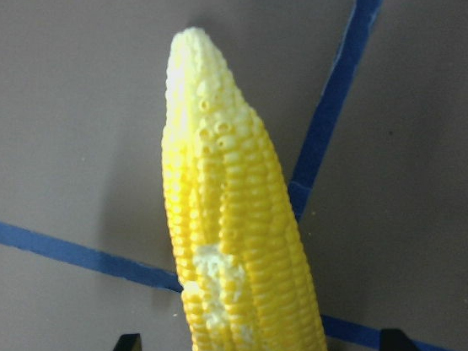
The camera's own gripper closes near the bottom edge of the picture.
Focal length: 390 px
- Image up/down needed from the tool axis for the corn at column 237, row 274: Up
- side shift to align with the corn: Left 9 millimetres
